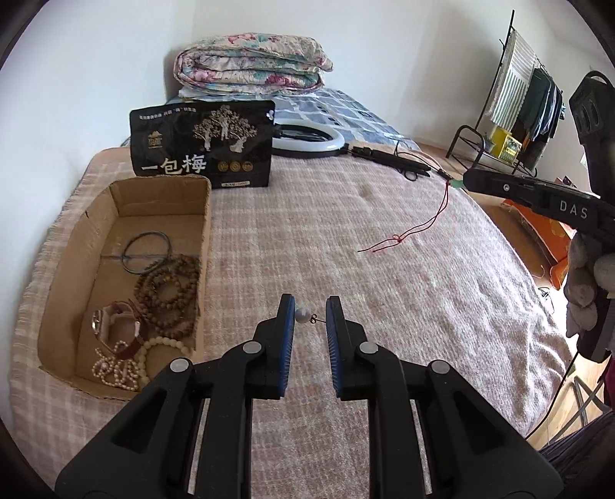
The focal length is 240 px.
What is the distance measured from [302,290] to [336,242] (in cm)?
9.5

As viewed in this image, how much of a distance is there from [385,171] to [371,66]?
4.494ft

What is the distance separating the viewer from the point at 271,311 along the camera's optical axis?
9.50 inches

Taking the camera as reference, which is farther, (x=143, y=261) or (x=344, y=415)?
(x=143, y=261)

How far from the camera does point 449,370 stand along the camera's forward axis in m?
0.061

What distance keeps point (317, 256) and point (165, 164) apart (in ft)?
0.902

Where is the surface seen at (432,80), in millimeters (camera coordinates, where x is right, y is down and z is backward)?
(1017, -1332, -1413)

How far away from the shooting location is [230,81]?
0.852 m

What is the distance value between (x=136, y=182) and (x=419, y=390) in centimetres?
35.7

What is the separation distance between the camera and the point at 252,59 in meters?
0.813

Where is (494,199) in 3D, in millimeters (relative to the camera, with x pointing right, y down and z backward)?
(1472, -343, -1434)

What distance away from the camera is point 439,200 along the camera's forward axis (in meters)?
0.477

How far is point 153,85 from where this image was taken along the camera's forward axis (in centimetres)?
63.3

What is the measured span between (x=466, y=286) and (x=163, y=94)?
1.238 m

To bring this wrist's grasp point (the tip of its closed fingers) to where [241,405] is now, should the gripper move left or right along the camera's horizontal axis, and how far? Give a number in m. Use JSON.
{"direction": "left", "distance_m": 0.018}

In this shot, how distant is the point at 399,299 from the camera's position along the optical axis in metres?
0.277

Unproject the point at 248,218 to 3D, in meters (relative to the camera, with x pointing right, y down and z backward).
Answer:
(-0.085, -0.033, -0.330)

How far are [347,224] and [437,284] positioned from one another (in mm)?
165

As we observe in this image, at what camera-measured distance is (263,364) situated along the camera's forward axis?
74mm

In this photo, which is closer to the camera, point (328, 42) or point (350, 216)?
point (350, 216)

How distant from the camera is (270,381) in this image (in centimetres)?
6.7

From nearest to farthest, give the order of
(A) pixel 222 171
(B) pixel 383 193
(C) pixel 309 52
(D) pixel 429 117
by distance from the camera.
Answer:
(A) pixel 222 171, (B) pixel 383 193, (C) pixel 309 52, (D) pixel 429 117

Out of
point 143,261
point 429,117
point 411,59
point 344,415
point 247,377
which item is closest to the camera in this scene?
point 247,377

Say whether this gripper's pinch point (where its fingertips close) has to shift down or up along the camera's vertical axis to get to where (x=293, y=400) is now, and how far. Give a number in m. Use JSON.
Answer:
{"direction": "down", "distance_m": 0.109}

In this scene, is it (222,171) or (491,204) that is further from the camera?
(491,204)

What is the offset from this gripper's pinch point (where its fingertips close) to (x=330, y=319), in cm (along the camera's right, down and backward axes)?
(1.0, 0.0, 2.9)

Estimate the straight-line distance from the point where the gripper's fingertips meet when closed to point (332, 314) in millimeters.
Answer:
31
